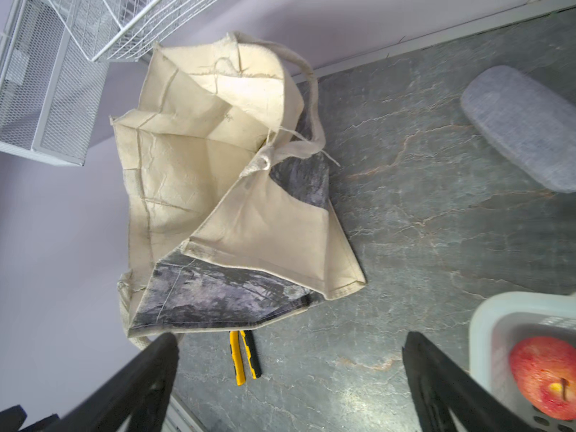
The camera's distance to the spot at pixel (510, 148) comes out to 26.5 centimeters.
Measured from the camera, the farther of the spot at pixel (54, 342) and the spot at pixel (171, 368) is the spot at pixel (54, 342).
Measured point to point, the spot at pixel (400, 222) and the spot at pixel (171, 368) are 32.9 centimeters apart.
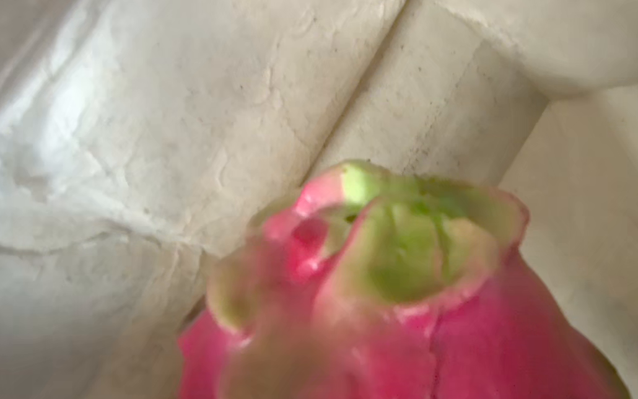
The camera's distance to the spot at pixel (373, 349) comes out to 6.3 centimeters.
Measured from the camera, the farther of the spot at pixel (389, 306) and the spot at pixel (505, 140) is the spot at pixel (505, 140).
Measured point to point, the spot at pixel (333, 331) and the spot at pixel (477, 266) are 2.6 centimeters apart.
